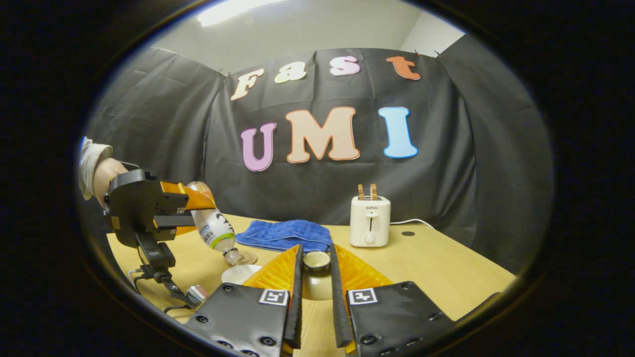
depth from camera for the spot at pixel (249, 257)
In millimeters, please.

about 360 millimeters

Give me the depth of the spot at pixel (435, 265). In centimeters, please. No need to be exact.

about 26 centimeters

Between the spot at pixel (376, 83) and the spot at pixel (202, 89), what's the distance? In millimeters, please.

about 1460 millimeters

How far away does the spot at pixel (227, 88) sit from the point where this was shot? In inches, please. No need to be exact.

about 42 inches

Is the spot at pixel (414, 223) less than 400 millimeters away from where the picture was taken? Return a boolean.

false

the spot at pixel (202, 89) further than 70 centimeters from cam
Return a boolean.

true

